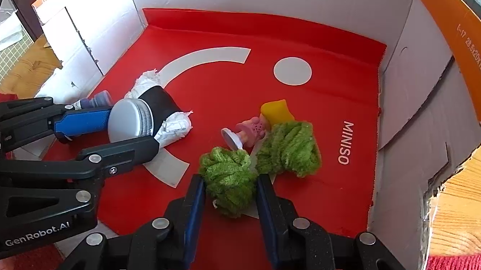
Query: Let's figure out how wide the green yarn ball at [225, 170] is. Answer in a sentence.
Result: Side to side, the width of the green yarn ball at [225, 170] is about 2.6 cm.
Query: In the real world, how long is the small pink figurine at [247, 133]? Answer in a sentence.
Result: Along its longest axis, the small pink figurine at [247, 133] measures 3.1 cm.
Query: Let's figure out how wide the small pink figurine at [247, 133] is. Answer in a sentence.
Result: In reality, the small pink figurine at [247, 133] is 1.6 cm wide.
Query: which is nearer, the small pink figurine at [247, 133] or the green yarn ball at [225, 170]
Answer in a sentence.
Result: Checking the small pink figurine at [247, 133] against the green yarn ball at [225, 170], the one with less depth is the green yarn ball.
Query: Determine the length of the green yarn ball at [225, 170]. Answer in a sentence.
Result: Measured along its longest side, the green yarn ball at [225, 170] is about 3.7 cm.
